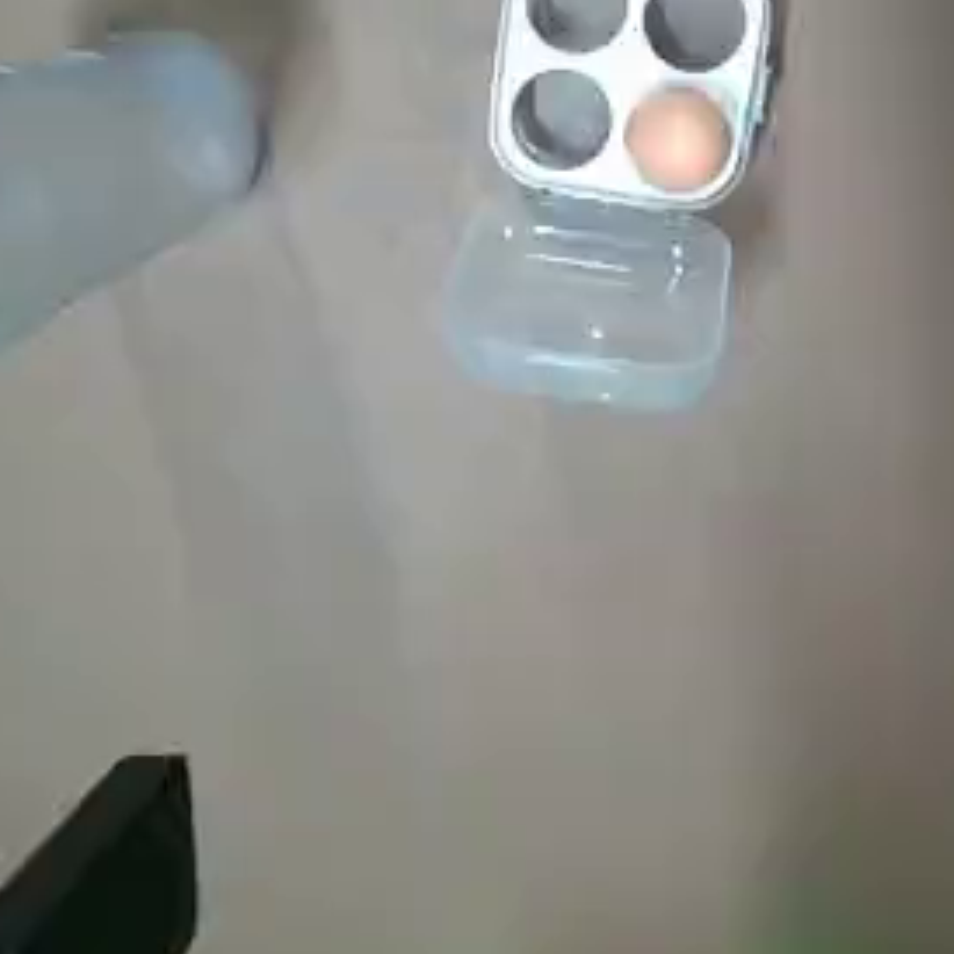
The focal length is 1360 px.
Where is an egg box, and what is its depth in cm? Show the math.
Pixel: (590, 280)
Opposite edges: (491, 147), (734, 191)
Size in pixels = √((734 - 491)² + (191 - 147)²) = 247 px
Real size ≈ 10.1 cm
Distance = focal length · real size / size in pixels = 1360 · 10.1 / 247 = 55.6 cm
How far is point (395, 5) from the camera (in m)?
0.56
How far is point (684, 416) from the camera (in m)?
0.61
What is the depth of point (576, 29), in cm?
55.3
